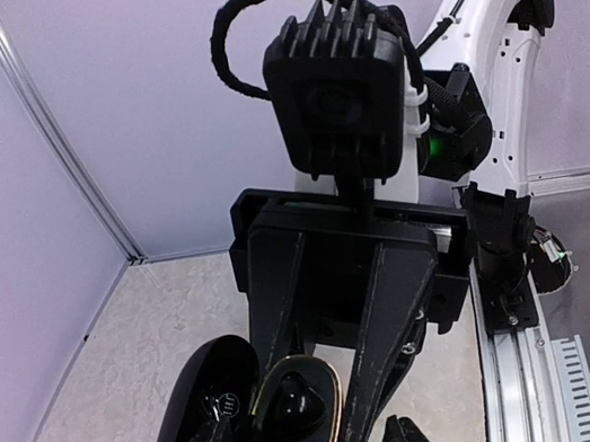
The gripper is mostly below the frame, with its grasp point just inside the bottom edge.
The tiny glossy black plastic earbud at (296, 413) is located 0.7 centimeters from the end effector's fingertips.
